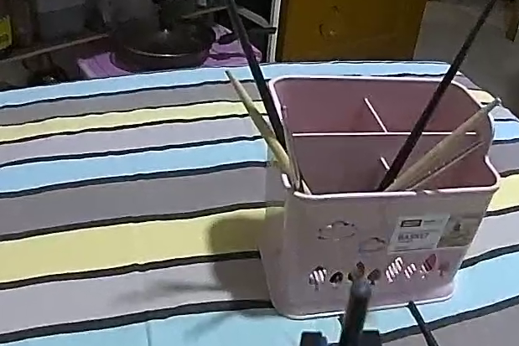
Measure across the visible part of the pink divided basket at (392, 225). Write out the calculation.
True size ≈ 16.8 cm
Opposite edges: (379, 77), (379, 307)
Size in the image = 307 - 77 = 230 px
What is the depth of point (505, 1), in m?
3.62
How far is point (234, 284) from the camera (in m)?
0.38
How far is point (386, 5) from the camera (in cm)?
202.3
